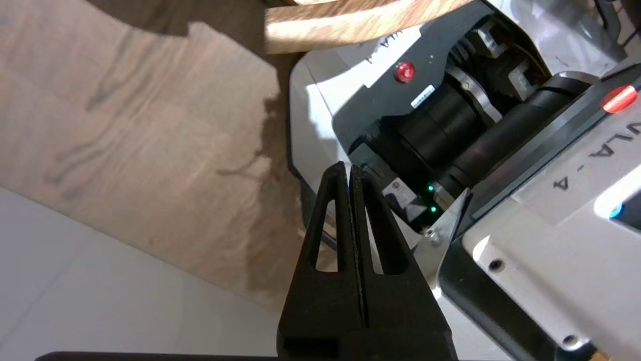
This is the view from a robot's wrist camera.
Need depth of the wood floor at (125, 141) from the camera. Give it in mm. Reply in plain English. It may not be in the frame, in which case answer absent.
Maybe 696 mm.
